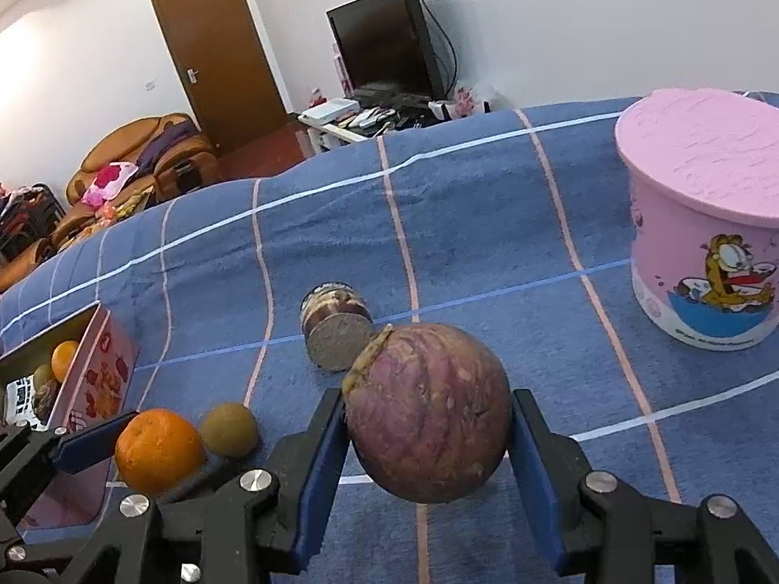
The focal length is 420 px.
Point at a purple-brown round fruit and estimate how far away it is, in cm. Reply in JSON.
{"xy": [425, 392], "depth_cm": 9.4}
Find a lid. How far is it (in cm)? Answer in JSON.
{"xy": [738, 158], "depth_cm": 11.7}
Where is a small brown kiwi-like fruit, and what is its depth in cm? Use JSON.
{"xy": [230, 429], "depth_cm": 16.0}
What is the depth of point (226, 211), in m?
0.26
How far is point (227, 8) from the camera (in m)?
3.13
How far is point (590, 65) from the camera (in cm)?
92.2
